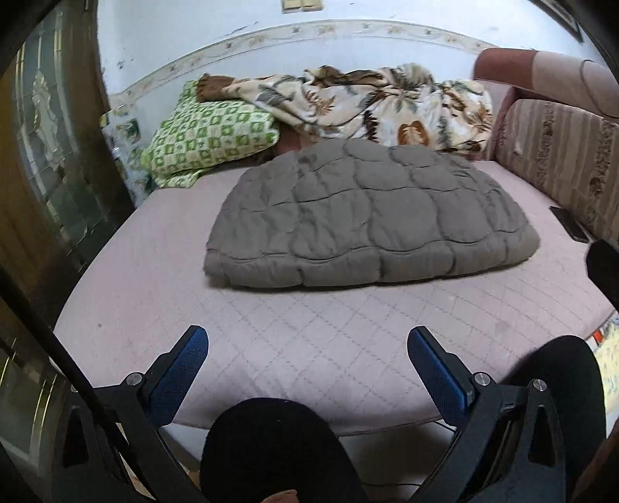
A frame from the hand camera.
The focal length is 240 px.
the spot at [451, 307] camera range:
0.26 meters
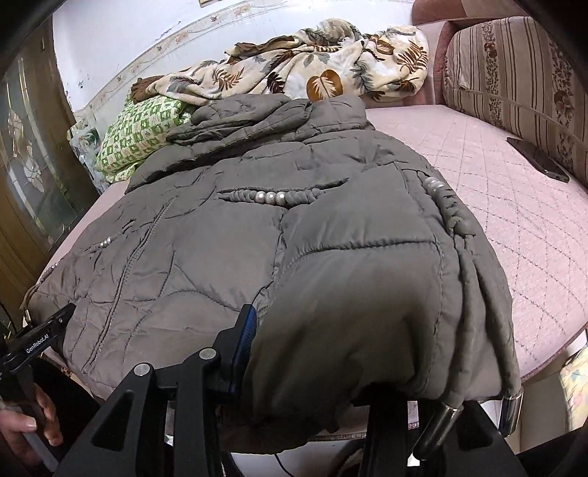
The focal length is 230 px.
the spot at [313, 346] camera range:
0.07 meters
